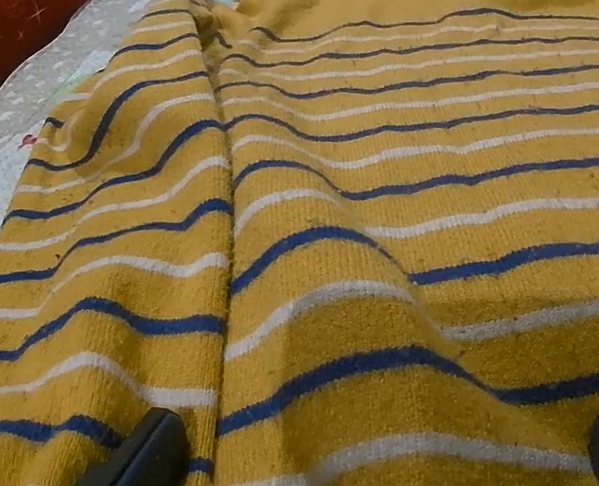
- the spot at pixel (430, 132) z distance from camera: 18 cm.
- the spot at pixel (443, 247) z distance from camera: 14 cm.
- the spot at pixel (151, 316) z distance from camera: 13 cm.
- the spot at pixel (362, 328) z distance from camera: 10 cm.
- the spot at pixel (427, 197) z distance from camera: 16 cm.
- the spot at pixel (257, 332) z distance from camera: 12 cm.
